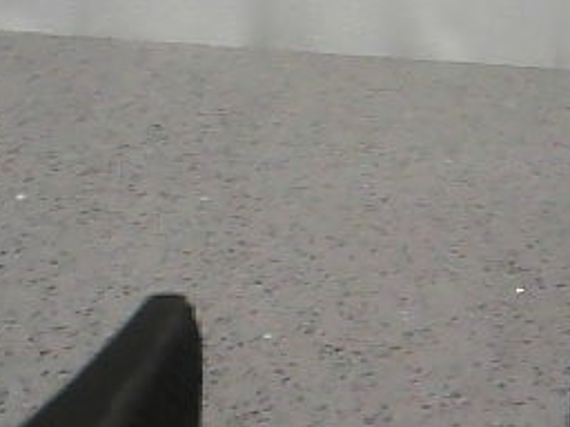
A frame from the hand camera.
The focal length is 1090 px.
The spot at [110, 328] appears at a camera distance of 386 mm.
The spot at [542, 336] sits 396 mm from the camera.
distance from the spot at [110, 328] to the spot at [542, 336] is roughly 150 mm
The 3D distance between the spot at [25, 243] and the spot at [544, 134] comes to 267 mm.
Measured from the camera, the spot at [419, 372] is 374 mm away.
